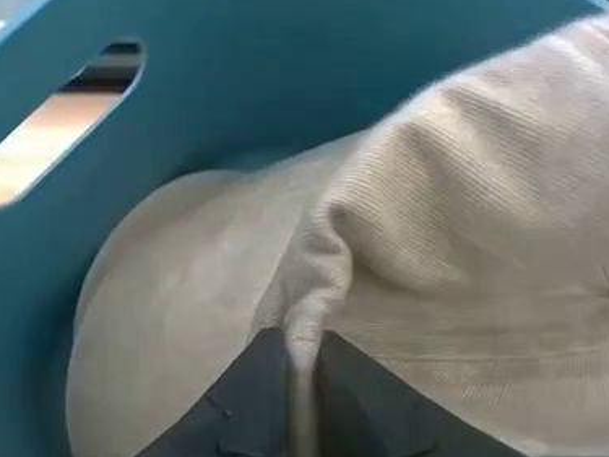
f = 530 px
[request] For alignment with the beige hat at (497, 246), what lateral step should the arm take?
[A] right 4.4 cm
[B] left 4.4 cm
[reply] [A]
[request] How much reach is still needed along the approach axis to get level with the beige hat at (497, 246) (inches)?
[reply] 0.5 in
